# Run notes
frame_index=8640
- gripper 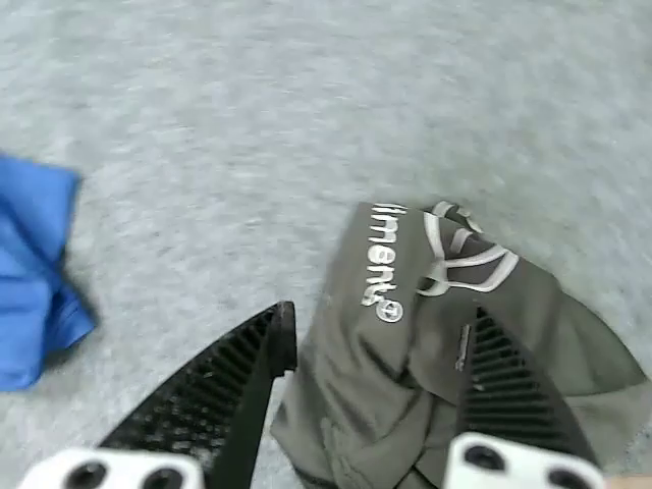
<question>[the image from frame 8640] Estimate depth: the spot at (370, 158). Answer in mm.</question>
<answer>It's about 348 millimeters away.</answer>
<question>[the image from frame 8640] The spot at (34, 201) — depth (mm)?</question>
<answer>It's 336 millimeters away.</answer>
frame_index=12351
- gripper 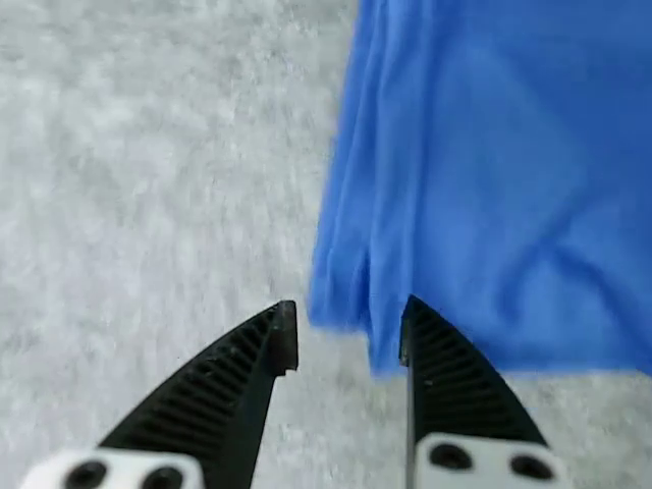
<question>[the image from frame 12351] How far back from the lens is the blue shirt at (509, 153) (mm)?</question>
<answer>The camera is 158 millimeters from the blue shirt at (509, 153).</answer>
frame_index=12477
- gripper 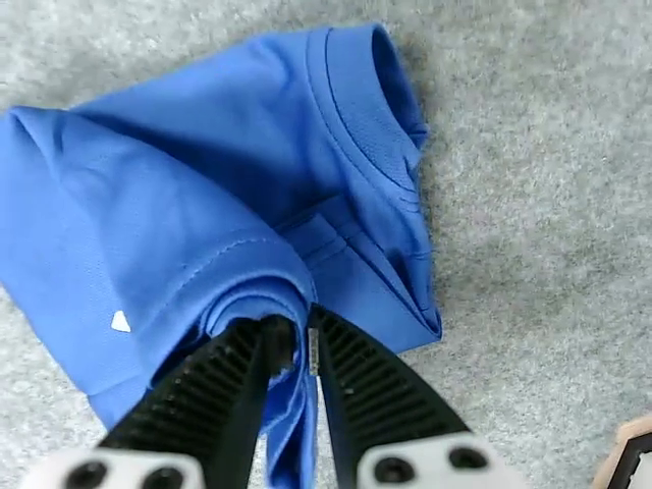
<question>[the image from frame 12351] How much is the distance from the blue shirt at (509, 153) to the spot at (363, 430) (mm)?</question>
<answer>Close to 134 millimeters.</answer>
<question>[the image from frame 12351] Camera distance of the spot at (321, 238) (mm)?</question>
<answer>Approximately 172 millimeters.</answer>
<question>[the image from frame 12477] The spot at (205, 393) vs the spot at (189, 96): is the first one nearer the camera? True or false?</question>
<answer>True</answer>
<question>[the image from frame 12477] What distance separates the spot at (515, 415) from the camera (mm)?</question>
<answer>236 millimeters.</answer>
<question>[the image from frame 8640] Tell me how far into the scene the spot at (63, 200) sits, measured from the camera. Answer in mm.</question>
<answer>341 millimeters from the camera.</answer>
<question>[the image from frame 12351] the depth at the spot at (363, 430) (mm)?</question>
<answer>209 millimeters or so.</answer>
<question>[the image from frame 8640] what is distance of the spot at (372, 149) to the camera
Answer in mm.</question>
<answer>Depth: 350 millimeters.</answer>
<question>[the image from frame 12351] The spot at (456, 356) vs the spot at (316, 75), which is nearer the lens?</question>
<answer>Should be the spot at (456, 356).</answer>
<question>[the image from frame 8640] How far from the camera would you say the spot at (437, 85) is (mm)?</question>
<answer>I'd say 361 millimeters.</answer>
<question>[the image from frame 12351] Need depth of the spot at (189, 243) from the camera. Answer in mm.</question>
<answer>Close to 175 millimeters.</answer>
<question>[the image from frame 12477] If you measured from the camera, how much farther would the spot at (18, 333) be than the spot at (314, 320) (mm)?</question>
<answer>105 millimeters, approximately.</answer>
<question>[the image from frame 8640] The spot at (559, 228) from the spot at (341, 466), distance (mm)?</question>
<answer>About 224 millimeters, straight-line.</answer>
